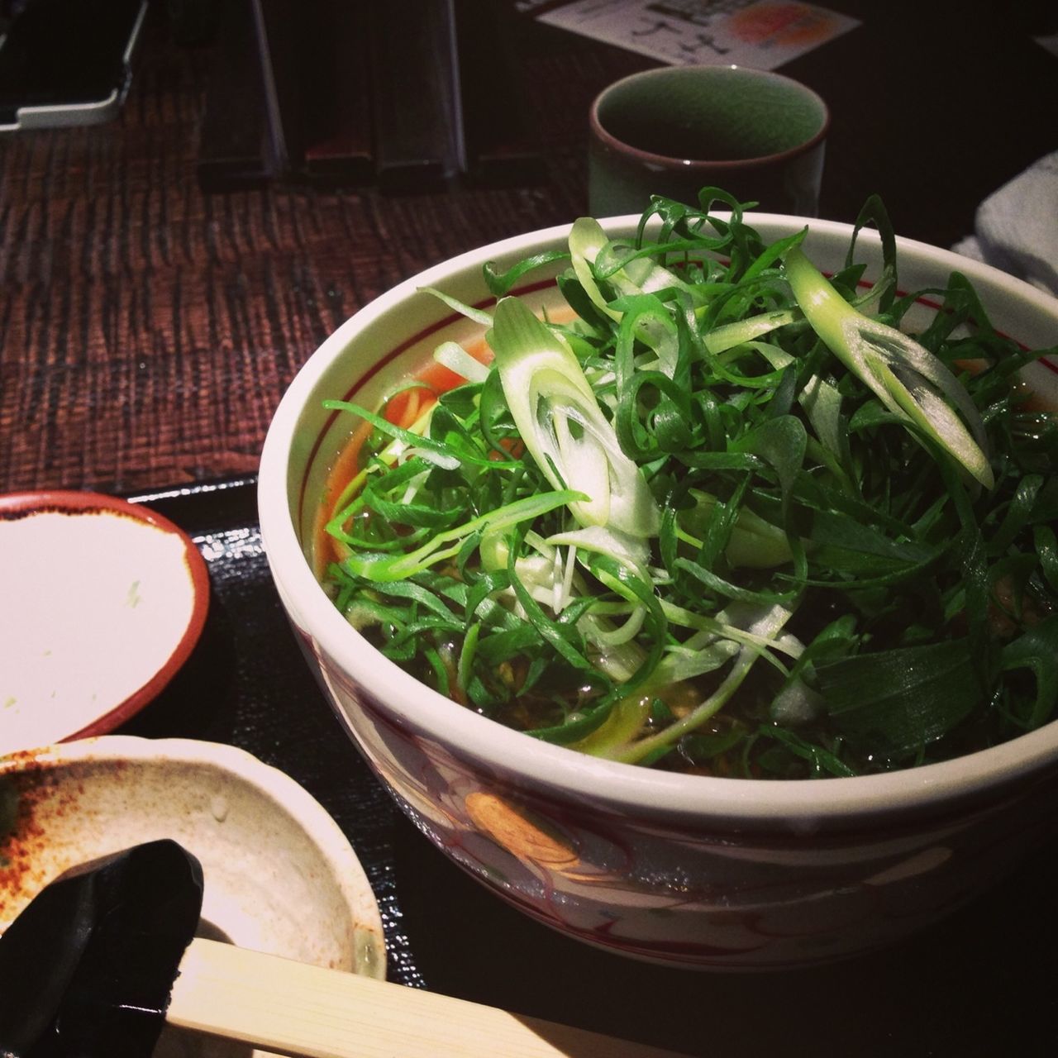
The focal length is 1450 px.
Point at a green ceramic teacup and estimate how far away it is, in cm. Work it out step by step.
Location: (707, 140)
Endpoints: (590, 142), (826, 135)
Apparent span = √((826 − 590)² + (142 − 135)²) = 236 px
Real span ≈ 7.5 cm
Depth = focal length × real span / apparent span = 1450 × 7.5 / 236 = 46.1 cm
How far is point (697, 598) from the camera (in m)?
0.317
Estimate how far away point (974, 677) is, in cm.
30.2
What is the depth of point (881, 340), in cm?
32.6
